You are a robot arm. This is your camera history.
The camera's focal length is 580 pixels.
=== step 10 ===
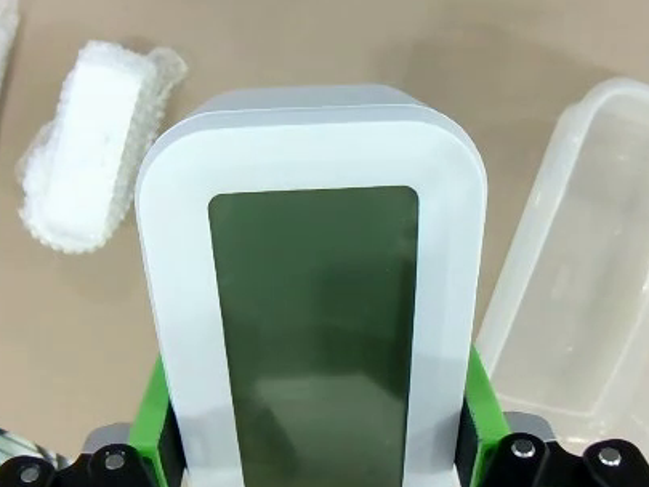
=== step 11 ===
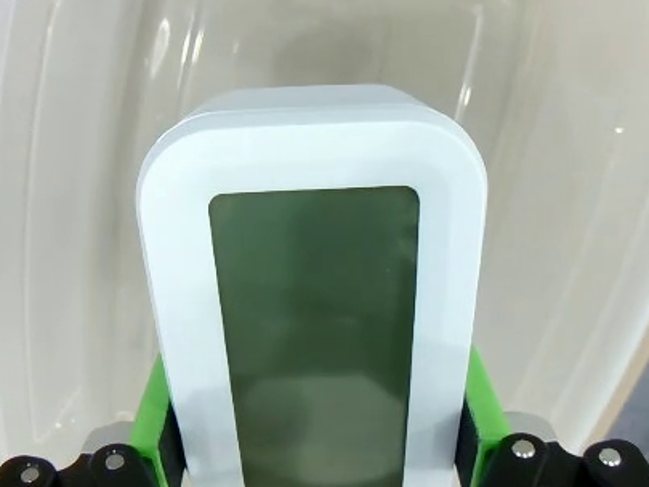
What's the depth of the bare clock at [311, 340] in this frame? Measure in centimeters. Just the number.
11.0

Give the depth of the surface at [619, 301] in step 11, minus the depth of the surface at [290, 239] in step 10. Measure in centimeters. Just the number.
8.2

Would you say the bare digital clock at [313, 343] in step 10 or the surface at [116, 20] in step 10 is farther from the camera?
surface at [116, 20] in step 10

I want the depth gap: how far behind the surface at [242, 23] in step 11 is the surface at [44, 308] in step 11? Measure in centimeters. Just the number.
4.6

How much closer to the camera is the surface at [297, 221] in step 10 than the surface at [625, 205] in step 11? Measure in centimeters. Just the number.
8.5

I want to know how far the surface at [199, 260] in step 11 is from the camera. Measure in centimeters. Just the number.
10.3

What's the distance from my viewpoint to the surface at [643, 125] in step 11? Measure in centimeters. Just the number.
17.5

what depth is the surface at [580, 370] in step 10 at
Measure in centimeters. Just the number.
49.0

